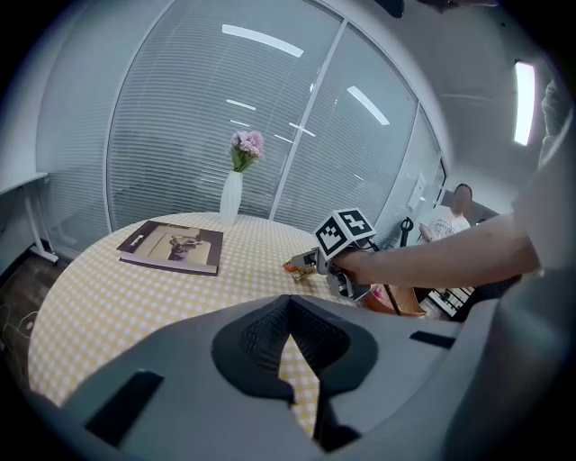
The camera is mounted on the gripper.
For the packet at x=301, y=271 and point x=324, y=231, whose distance to the camera is larger? Reply in plain English. -> When the packet at x=301, y=271 and point x=324, y=231 are compared by camera distance, the farther is the packet at x=301, y=271.
How far away does the bowl at x=400, y=302 sit from the point where this was shot, in metres? Reply in plain English. -> The z-distance from the camera to the bowl at x=400, y=302 is 0.322 metres.
Depth estimate for point x=292, y=276, please. In metres, please. Reply in plain English. -> By my estimate, point x=292, y=276 is 0.366 metres from the camera.
I need the actual distance from the packet at x=301, y=271 to the bowl at x=400, y=302, not the on-screen one. In metres, please. Reply in plain English. -> Going straight from the packet at x=301, y=271 to the bowl at x=400, y=302 covers 0.339 metres.
What is the depth value of point x=203, y=211, in metres? Reply in plain English. -> The camera depth at point x=203, y=211 is 0.707 metres.
How much distance separates the camera from point x=168, y=226, in metres? Reply in plain English. -> The depth of point x=168, y=226 is 0.314 metres.
